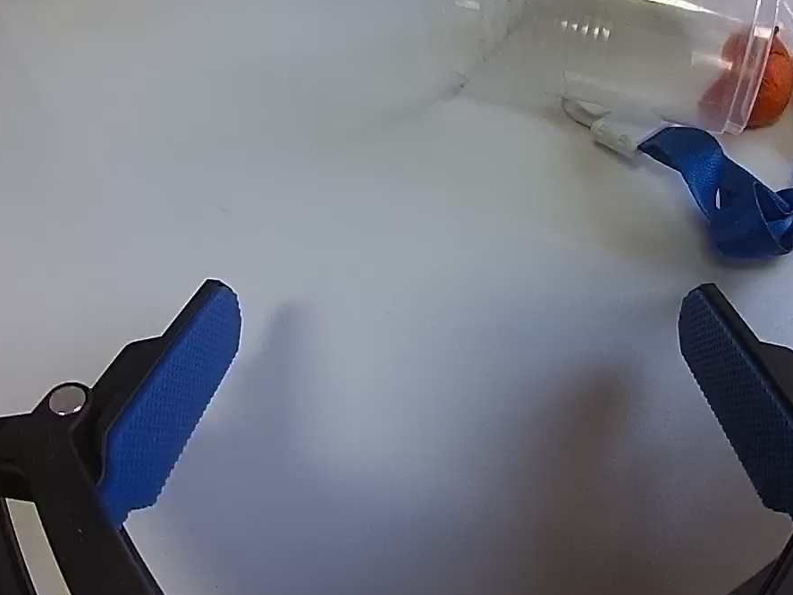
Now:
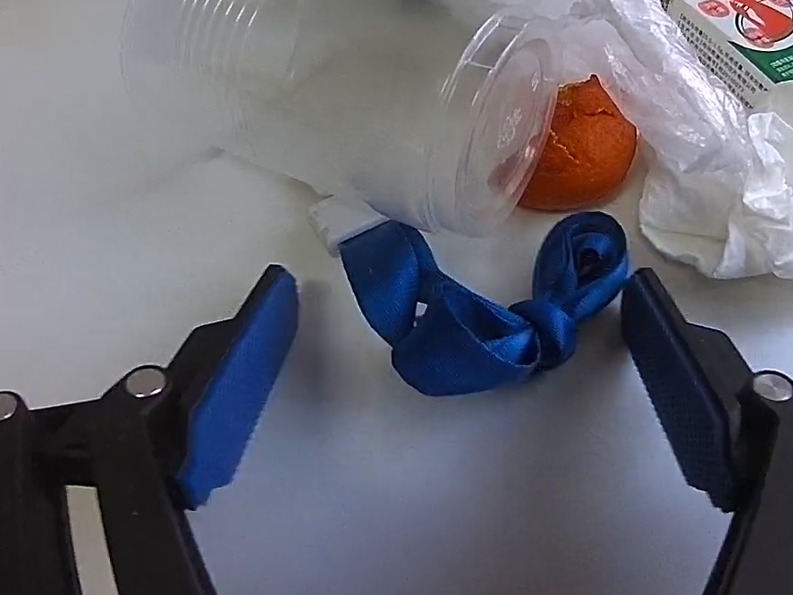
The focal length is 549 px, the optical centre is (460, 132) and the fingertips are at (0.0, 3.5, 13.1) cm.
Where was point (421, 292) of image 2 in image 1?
[721, 181]
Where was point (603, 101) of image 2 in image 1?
[778, 44]
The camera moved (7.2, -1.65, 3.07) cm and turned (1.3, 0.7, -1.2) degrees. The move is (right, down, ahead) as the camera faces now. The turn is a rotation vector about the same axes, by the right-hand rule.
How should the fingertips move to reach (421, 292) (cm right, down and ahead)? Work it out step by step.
Match in image 1: (721, 181)
Lens distortion: too large to triangulate
Depth by eye ~ 10.0 cm
Right of the camera = (x - centre x) * depth / focal length = (421 - 460) * 10.0 / 549 = -0.7 cm
Down from the camera = (y - centre y) * depth / focal length = (292 - 132) * 10.0 / 549 = 2.9 cm
From the fingertips = (right, down, depth) - fingertips = (-0.7, 2.9, 10.0) - (0.0, 3.5, 13.1) = (-0.7, -0.6, -3.1) cm
Between the fingers? maybe
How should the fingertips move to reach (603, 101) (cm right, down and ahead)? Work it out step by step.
Match in image 1: (778, 44)
Lens distortion: too large to triangulate
Depth by eye ~ 13.6 cm
Right of the camera = (x - centre x) * depth / focal length = (603 - 460) * 13.6 / 549 = 3.5 cm
Down from the camera = (y - centre y) * depth / focal length = (101 - 132) * 13.6 / 549 = -0.8 cm
From the fingertips = (right, down, depth) - fingertips = (3.5, -0.8, 13.6) - (0.0, 3.5, 13.1) = (3.5, -4.3, 0.5) cm
Between the fingers? no
